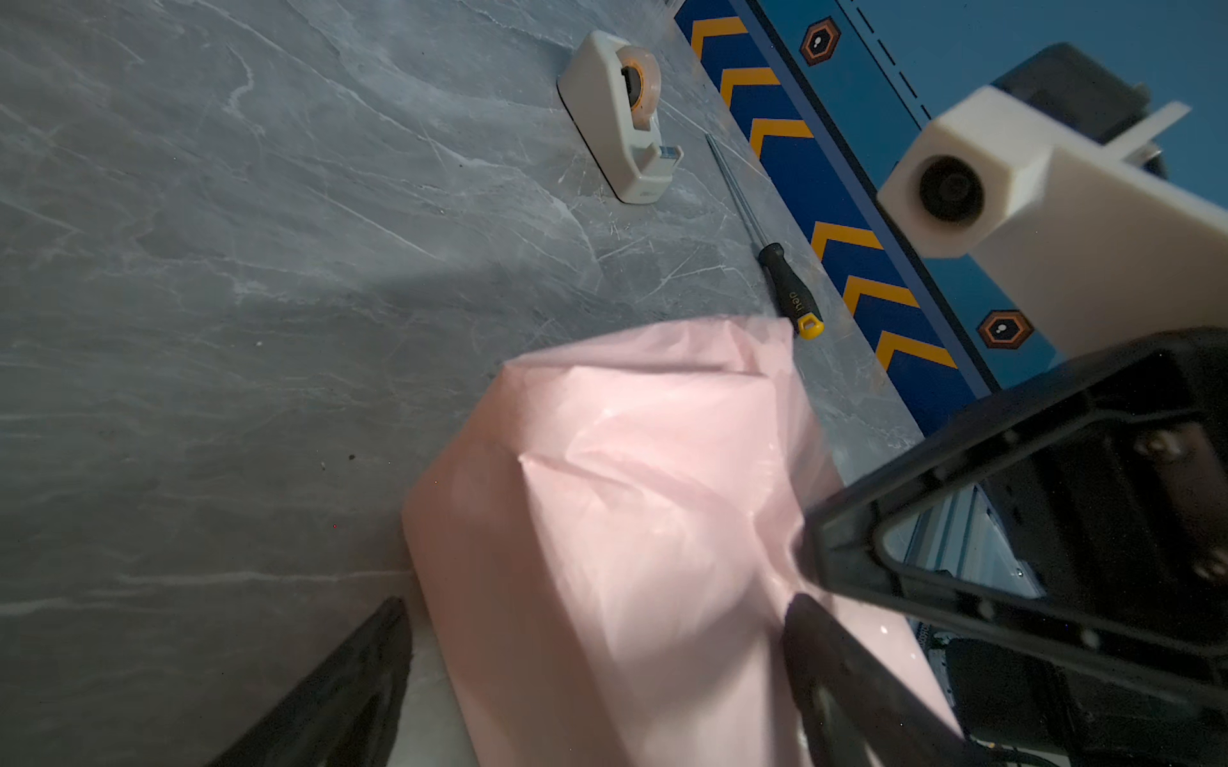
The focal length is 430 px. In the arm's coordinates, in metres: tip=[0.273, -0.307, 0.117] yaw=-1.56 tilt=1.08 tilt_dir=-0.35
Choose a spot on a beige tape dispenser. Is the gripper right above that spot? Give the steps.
Beige tape dispenser: at (611, 75)
Where the gripper would land: (595, 624)
Offset right in the picture: about 0.052 m
Offset up in the picture: about 0.339 m
Picture right, in the arm's axes = (cos(yaw), sin(yaw)) = (cos(-1.56), sin(-1.56)) = (0.011, -1.000)
Picture up, in the arm's axes = (-sin(yaw), cos(yaw)) = (1.000, 0.011)
Move = offset right * picture right + offset up * picture up = 0.052 * (0.011, -1.000) + 0.339 * (1.000, 0.011) = (0.340, -0.048) m
New position = tip + move = (0.273, -0.307) + (0.340, -0.048) = (0.613, -0.355) m
Length of the move = sqrt(0.340^2 + (-0.048)^2) = 0.343 m
Lined up (within 0.02 m)? 0.343 >= 0.02, so no
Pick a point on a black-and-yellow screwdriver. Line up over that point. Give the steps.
Black-and-yellow screwdriver: at (795, 302)
Where the gripper would land: (595, 624)
Offset right in the picture: about 0.284 m
Offset up in the picture: about 0.257 m
Picture right, in the arm's axes = (cos(yaw), sin(yaw)) = (cos(-1.56), sin(-1.56)) = (0.011, -1.000)
Picture up, in the arm's axes = (-sin(yaw), cos(yaw)) = (1.000, 0.011)
Move = offset right * picture right + offset up * picture up = 0.284 * (0.011, -1.000) + 0.257 * (1.000, 0.011) = (0.260, -0.281) m
New position = tip + move = (0.273, -0.307) + (0.260, -0.281) = (0.533, -0.588) m
Length of the move = sqrt(0.260^2 + (-0.281)^2) = 0.383 m
Lined up before moving (within 0.02 m)? 0.383 >= 0.02, so no
